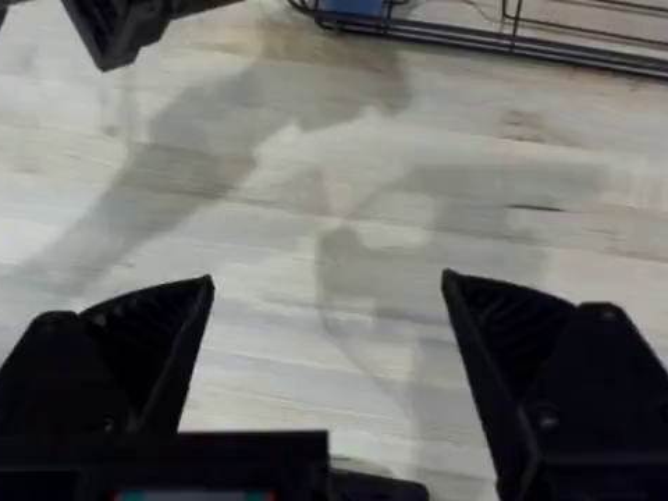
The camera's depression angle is 84 deg.
